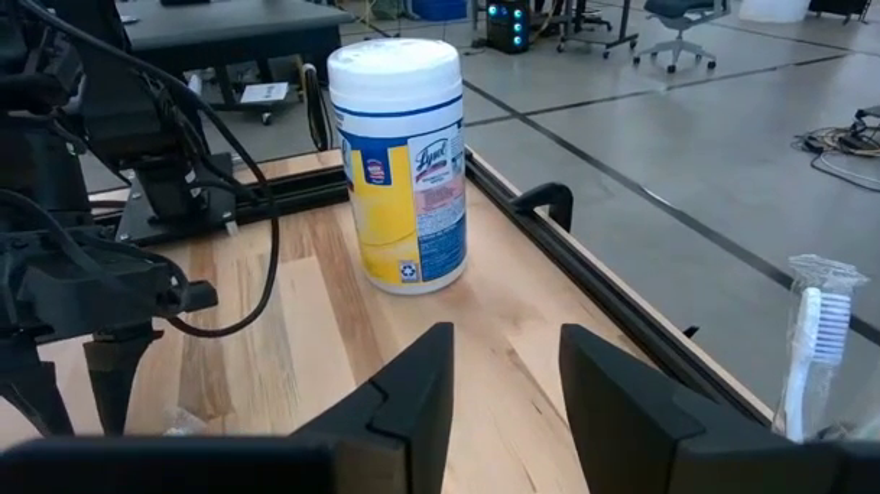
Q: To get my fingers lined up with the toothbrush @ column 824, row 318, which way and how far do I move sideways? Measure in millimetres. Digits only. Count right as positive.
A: 133
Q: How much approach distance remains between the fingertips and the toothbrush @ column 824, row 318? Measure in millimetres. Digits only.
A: 69
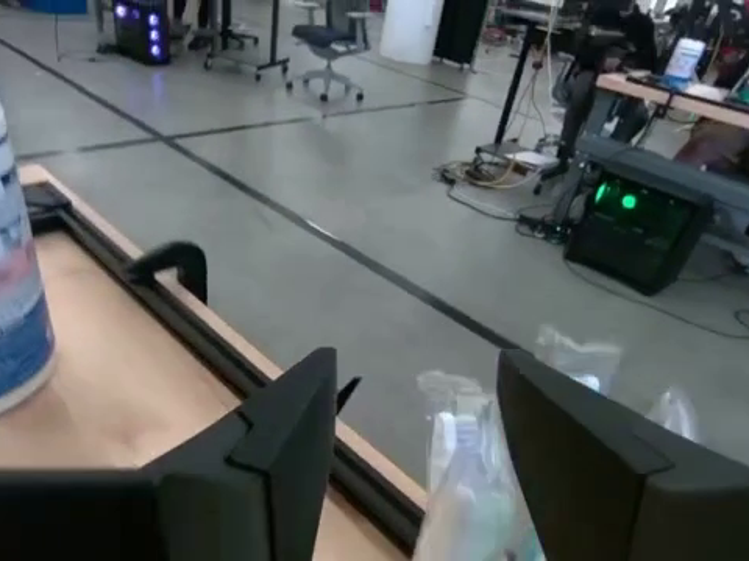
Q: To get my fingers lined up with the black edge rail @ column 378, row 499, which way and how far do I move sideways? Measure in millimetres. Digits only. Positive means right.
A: -6
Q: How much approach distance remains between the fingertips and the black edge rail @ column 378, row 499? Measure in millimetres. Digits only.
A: 150
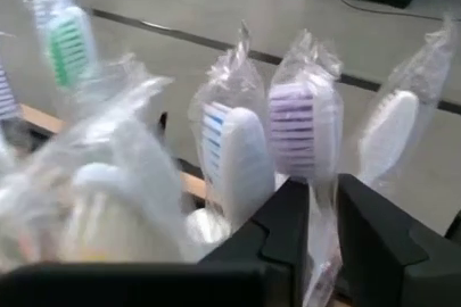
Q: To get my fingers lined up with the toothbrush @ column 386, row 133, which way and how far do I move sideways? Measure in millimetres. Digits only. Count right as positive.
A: 24
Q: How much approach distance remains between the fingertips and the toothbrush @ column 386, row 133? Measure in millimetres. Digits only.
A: 24
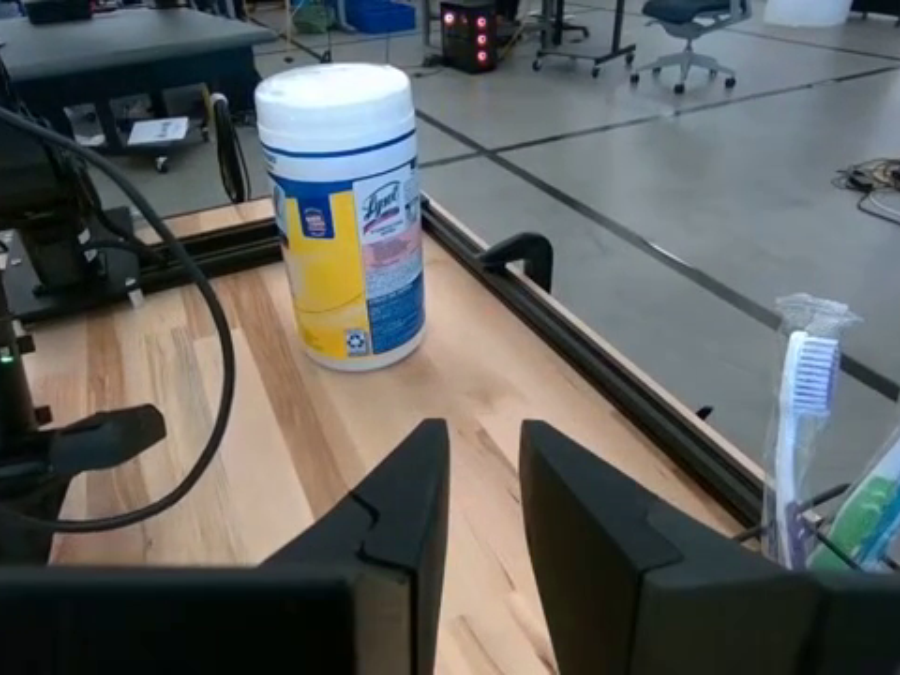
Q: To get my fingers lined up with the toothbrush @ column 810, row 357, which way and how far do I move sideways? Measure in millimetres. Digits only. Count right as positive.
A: 130
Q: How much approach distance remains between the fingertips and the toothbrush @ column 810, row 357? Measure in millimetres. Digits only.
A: 110
